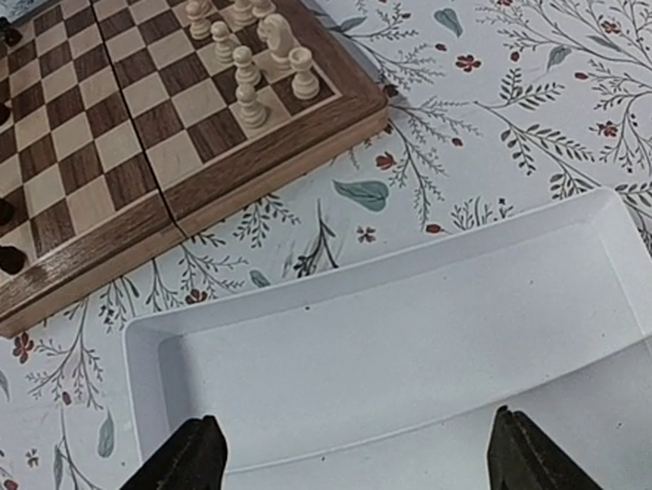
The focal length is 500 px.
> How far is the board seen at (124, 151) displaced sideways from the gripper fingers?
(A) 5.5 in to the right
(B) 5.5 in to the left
B
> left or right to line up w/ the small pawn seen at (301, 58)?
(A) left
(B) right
A
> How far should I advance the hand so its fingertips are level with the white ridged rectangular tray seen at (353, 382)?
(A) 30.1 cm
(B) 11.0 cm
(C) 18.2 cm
B
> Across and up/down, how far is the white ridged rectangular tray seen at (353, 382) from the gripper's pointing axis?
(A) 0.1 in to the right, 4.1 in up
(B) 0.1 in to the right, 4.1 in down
B
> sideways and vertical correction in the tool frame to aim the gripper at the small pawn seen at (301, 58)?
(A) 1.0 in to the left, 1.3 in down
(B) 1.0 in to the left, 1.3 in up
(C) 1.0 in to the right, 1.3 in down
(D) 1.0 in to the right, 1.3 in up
B
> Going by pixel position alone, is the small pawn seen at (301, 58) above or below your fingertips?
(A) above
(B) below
A
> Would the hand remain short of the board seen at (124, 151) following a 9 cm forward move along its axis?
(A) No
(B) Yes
B
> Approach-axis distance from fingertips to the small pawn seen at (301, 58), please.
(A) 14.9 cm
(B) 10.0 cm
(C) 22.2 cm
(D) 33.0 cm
C
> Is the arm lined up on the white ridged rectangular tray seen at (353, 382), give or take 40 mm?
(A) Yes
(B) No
B
